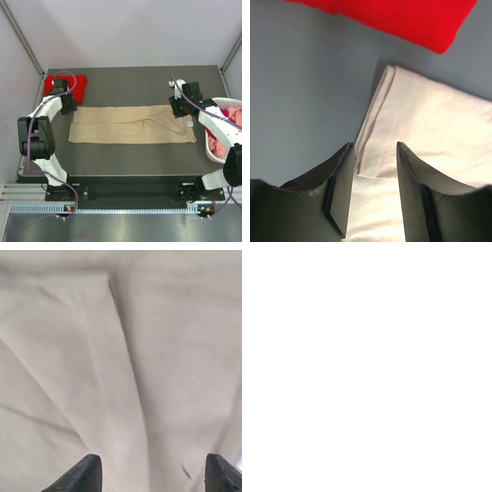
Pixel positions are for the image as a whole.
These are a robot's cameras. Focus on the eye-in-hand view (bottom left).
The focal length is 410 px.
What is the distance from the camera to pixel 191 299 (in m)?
0.253

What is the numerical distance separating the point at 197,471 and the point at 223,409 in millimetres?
44

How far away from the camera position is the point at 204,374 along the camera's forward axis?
259 millimetres

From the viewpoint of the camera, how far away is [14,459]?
0.266 m

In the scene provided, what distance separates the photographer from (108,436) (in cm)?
26.4

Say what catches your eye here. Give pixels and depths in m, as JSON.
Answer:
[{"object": "tan t-shirt", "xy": [36, 337], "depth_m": 0.255}]

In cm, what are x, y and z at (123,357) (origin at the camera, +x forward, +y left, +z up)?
(25.7, -0.2, 0.8)

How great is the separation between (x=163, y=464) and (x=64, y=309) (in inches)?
4.53

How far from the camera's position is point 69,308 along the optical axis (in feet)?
0.829

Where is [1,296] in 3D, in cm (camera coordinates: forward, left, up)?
(25.2, 6.9, 4.3)

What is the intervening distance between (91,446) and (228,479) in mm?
162

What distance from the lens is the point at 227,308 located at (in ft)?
0.834

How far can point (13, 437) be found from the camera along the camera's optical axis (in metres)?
0.264

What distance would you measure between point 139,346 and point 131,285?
3.7 cm

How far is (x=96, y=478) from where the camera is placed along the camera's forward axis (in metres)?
0.127
